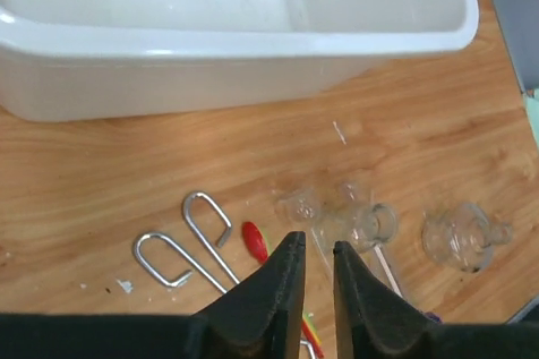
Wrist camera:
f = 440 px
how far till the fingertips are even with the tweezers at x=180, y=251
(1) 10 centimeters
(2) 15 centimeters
(1) 10 centimeters
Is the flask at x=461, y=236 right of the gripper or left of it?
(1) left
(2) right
(2) right
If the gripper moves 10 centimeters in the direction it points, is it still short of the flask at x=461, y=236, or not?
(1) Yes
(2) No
(1) Yes
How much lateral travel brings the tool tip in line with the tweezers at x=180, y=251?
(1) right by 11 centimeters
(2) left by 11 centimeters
(2) left by 11 centimeters
